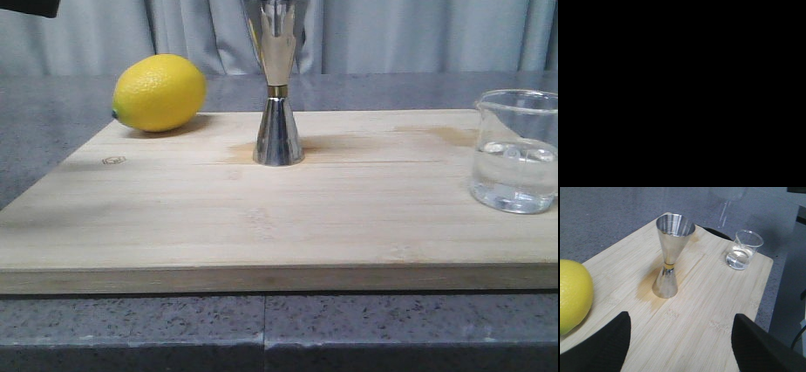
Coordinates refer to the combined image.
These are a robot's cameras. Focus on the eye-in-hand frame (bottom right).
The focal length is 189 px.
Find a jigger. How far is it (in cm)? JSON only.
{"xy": [669, 256], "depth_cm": 24.1}
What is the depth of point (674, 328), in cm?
25.4
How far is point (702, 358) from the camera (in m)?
0.23
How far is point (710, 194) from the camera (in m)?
0.65
